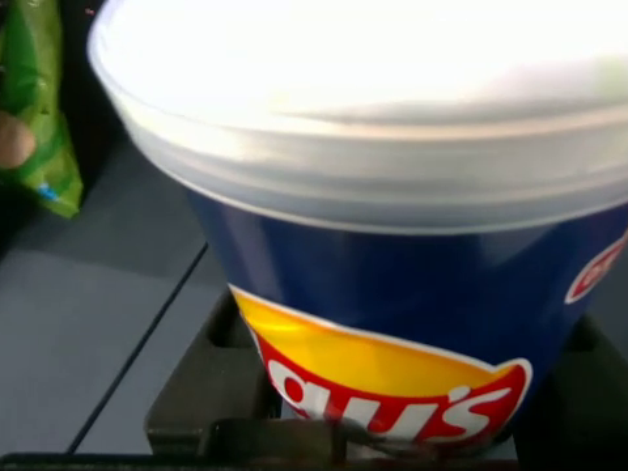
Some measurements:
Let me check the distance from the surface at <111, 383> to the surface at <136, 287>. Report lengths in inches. 2.7 inches
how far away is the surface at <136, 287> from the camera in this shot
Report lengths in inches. 11.6 inches
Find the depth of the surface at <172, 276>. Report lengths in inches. 11.8 inches
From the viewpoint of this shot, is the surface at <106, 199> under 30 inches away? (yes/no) yes
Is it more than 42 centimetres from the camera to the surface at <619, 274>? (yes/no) no
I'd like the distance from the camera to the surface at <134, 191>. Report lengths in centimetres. 37.0 centimetres
